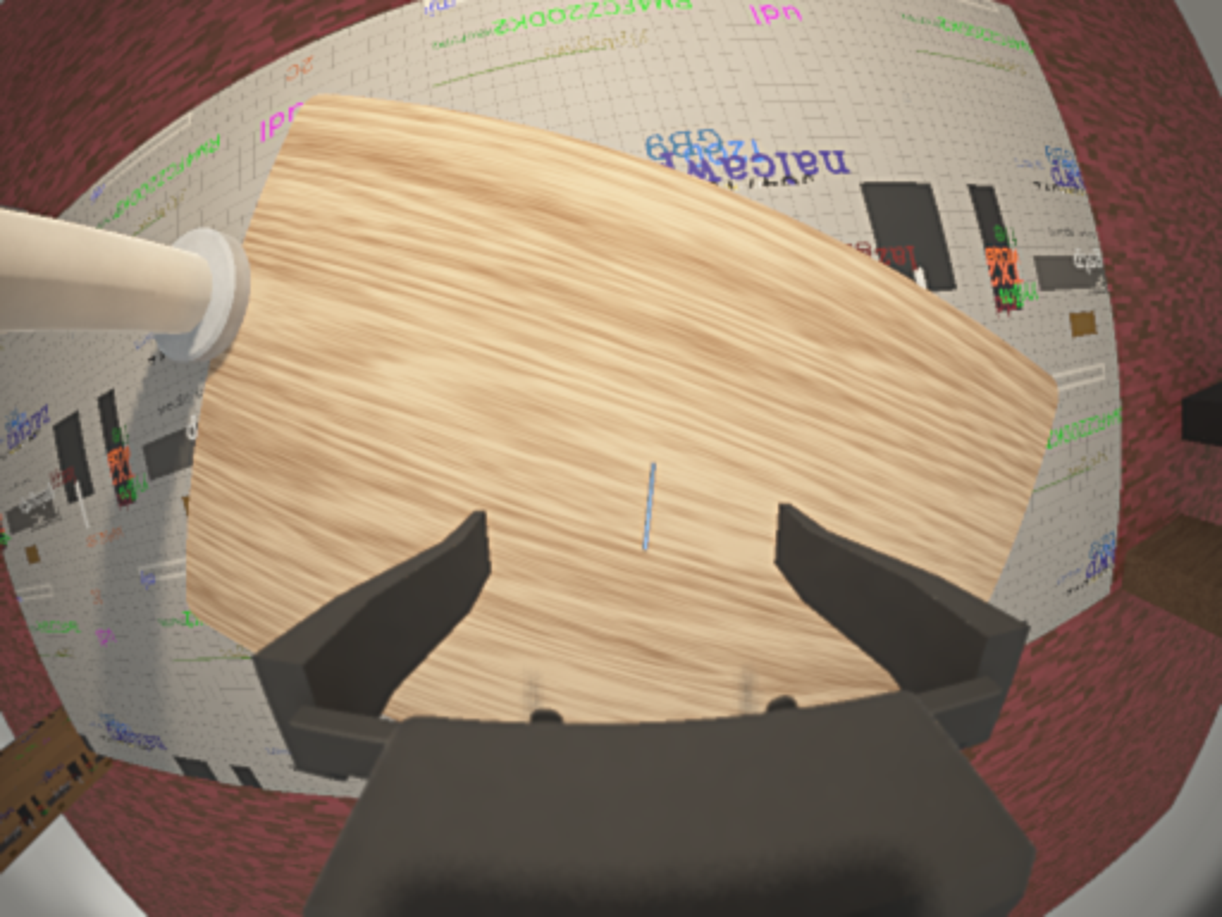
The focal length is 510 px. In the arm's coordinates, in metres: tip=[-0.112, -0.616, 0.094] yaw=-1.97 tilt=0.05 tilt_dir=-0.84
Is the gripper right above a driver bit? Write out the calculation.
Driver bit: at (650, 500)
Going straight down, the gripper lands at: (620, 478)
Error right in the image ≈ 0.016 m
Error up in the image ≈ -0.013 m
Image right, in the arm's axes = (cos(yaw), sin(yaw)) = (cos(-1.97), sin(-1.97)) = (-0.389, -0.921)
Image up, in the arm's axes = (-sin(yaw), cos(yaw)) = (0.921, -0.389)
Move = error right × image right + error up × image up = 0.016 × (-0.389, -0.921) + (-0.013) × (0.921, -0.389) = (-0.018, -0.010) m
Goal = tip + move = (-0.112, -0.616) + (-0.018, -0.010) = (-0.130, -0.626) m
Length of the move = √((-0.018)² + (-0.010)²) = 0.021 m
Lined up (within 0.02 m)? 0.021 ≥ 0.02, so no
